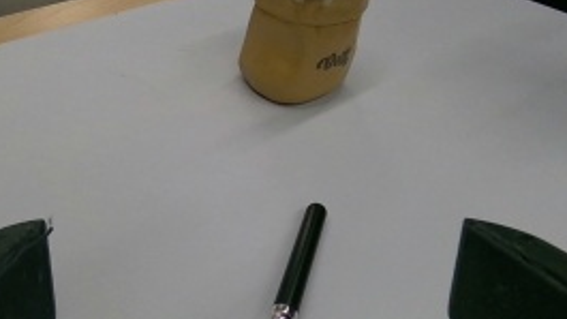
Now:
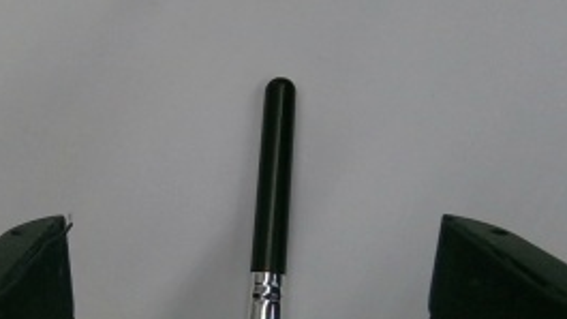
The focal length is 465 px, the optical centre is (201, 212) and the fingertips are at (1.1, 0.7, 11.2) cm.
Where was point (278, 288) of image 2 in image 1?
[291, 318]
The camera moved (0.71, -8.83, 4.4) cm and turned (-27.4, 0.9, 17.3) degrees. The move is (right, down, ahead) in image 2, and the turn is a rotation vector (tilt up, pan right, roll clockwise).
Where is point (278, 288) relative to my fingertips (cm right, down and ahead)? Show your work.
In image 1: (291, 318)
Lens distortion: small
With the camera's turn undone = (291, 318) rotated by (27.4, -0.9, -17.3) degrees = (279, 63)
Shift in y = 63 - 288 = -225 px
Pixels from centre = 63 - 212 = -149 px
Depth = (focal length * move down - pixels from centre * move ahead) / shift = (465 * (-8.83) - (-149) * 4.4) / (-225) = (-4105.95 - (-655.6)) / (-225) = -3450.35 / (-225) = 15.3 cm
Right of the camera = (x - centre x) * depth / focal length = (278 - 201) * 15.3 / 465 = 2.5 cm
Down from the camera = (y - centre y) * depth / focal length = (288 - 212) * 15.3 / 465 = 2.5 cm
Offset = (right, down, depth) - fingertips = (2.5, 2.5, 15.3) - (1.1, 0.7, 11.2) = (1.4, 1.8, 4.1) cm
Between the fingers? no
